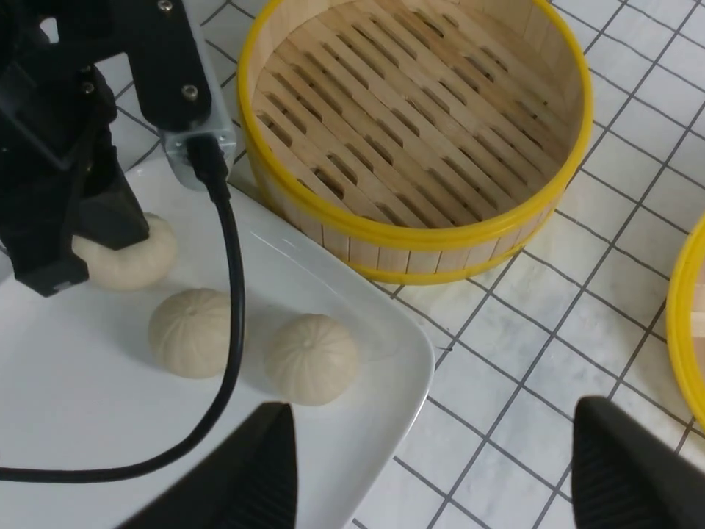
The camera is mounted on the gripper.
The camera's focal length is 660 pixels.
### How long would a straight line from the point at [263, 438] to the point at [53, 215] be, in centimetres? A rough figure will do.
21 centimetres

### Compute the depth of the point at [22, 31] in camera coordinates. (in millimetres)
257 millimetres

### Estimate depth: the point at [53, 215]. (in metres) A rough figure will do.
0.28 metres

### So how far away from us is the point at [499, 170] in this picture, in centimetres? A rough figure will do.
43 centimetres

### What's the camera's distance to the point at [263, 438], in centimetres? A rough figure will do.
10 centimetres

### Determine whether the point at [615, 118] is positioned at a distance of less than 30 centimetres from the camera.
No

